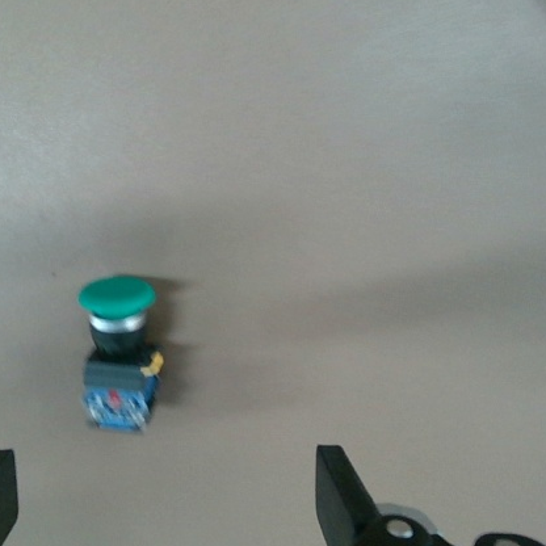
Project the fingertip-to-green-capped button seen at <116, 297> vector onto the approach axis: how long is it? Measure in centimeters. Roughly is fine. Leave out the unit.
10
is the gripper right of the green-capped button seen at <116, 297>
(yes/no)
yes
